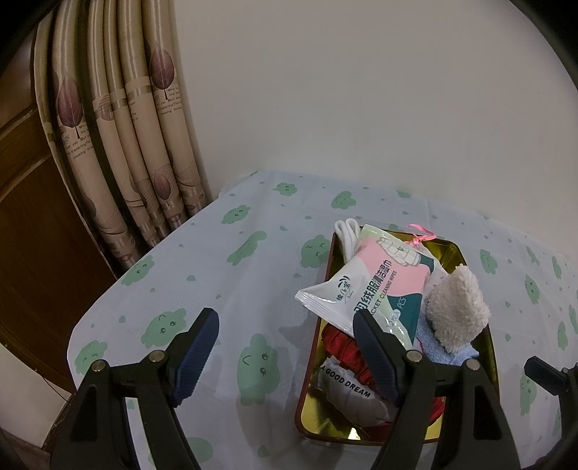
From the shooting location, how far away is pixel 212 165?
60.2 centimetres

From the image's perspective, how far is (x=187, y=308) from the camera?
0.721ft

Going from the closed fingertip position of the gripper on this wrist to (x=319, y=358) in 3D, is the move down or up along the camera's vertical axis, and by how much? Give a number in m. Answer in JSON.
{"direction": "down", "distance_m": 0.047}

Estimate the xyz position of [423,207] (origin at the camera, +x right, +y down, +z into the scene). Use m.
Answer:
(0.261, -0.076, 0.356)

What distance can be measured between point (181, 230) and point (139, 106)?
1.260 ft

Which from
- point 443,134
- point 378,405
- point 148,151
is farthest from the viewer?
point 148,151

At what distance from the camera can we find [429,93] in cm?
25.2

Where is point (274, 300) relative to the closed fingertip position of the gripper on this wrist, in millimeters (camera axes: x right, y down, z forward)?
(-11, 21, 99)

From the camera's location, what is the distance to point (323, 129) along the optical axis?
15.74 inches

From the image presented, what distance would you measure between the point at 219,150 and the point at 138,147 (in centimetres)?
23.2

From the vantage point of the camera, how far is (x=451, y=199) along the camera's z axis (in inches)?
13.69

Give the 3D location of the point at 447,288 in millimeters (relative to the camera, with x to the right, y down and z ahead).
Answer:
(120, 30, 131)

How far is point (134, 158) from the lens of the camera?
444 millimetres

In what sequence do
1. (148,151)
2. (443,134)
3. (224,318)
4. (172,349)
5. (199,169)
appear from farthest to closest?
1. (199,169)
2. (148,151)
3. (443,134)
4. (224,318)
5. (172,349)

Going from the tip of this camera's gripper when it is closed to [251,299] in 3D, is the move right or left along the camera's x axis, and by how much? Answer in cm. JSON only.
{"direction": "left", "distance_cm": 3.5}

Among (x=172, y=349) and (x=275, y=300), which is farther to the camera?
(x=275, y=300)

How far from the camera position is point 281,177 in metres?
0.475

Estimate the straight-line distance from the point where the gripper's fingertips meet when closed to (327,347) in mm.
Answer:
50

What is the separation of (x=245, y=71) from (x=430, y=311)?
1.761ft

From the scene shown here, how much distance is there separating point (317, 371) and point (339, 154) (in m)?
0.403

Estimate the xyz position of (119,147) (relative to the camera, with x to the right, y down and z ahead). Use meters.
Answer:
(-0.403, -0.245, 0.389)

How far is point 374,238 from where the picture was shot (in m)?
0.187

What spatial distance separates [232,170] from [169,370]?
0.590 meters

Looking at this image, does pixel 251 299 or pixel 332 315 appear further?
pixel 251 299

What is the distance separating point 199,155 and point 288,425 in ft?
2.235

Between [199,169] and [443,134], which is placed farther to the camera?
[199,169]

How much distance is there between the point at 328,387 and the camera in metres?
0.132
